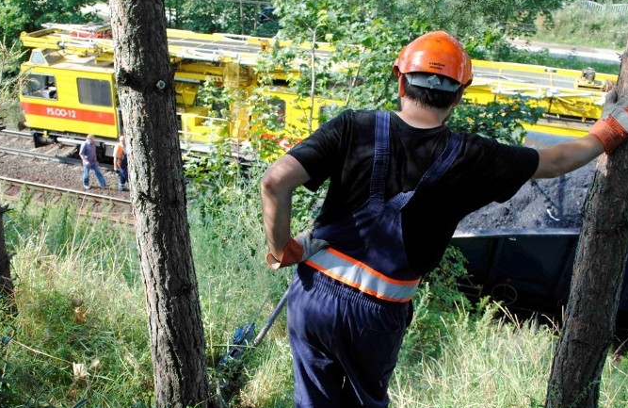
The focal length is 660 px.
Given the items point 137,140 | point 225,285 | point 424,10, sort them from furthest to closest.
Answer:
point 424,10 > point 225,285 > point 137,140

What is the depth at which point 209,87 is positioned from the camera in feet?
27.1

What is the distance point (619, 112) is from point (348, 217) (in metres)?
1.29

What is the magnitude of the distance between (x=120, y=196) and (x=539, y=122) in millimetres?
8097

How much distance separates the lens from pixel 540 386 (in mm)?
4271

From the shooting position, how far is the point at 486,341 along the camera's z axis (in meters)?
5.14

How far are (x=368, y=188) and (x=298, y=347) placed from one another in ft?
2.48

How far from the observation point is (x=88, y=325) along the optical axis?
4.38m

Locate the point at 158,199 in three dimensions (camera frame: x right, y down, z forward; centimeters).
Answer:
(-83, -2, 349)

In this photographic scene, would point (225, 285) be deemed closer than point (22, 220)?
Yes

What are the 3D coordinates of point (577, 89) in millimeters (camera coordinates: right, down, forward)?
(4542, -1968, 11633)

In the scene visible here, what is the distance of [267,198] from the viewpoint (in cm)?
243

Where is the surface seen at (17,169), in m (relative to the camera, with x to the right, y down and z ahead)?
(-6.45, -0.76, 14.07)

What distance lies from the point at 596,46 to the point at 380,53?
76.5 ft

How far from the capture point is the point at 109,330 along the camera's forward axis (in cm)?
436

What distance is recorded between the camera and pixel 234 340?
4.38 meters

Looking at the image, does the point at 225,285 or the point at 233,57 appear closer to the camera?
the point at 225,285

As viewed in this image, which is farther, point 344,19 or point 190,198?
point 190,198

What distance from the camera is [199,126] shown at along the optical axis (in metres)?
13.8

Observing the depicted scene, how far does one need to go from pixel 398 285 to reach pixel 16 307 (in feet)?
9.91

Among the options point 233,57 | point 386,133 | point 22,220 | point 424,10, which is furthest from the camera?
point 233,57

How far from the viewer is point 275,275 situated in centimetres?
549

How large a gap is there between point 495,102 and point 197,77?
8.49m
